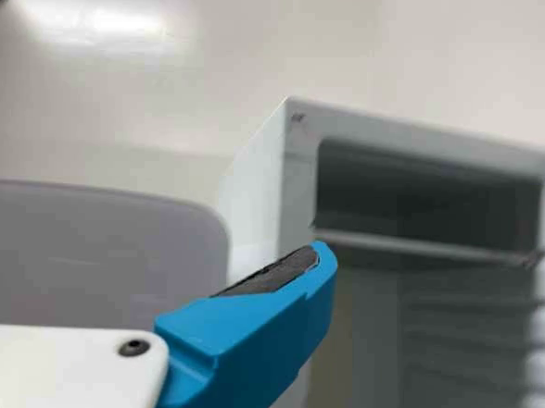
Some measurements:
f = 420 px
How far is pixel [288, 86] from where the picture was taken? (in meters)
about 0.367 m
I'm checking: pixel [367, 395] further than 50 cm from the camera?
no
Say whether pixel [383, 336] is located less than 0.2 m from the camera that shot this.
no
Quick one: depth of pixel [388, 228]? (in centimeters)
about 33.9 cm
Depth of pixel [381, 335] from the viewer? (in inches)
about 13.3 in
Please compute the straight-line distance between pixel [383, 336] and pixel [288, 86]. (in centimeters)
about 22.4 cm
